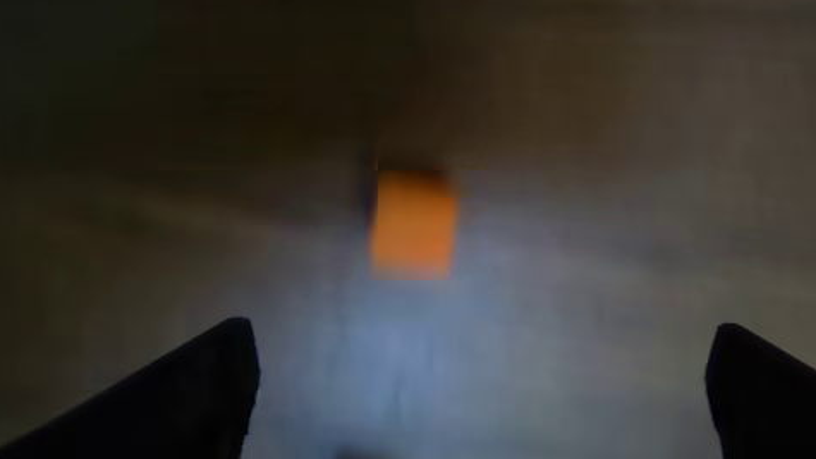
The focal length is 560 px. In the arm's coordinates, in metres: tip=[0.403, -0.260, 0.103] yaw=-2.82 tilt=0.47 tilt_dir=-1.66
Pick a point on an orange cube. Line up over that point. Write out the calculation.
Orange cube: pixel (411, 222)
Spot straight below the gripper: (440, 252)
Offset right in the image ~ -0.009 m
Offset up in the image ~ 0.009 m
Image right, in the arm's axes = (cos(yaw), sin(yaw)) = (cos(-2.82), sin(-2.82)) = (-0.949, -0.316)
Image up, in the arm's axes = (-sin(yaw), cos(yaw)) = (0.316, -0.949)
Move = offset right * image right + offset up * image up = -0.009 * (-0.949, -0.316) + 0.009 * (0.316, -0.949) = (0.011, -0.006) m
Target = tip + move = (0.403, -0.260) + (0.011, -0.006) = (0.414, -0.266) m
Distance to move = sqrt(0.011**2 + (-0.006)**2) = 0.013 m
Already lined up (within 0.02 m)? 0.013 < 0.02, so yes
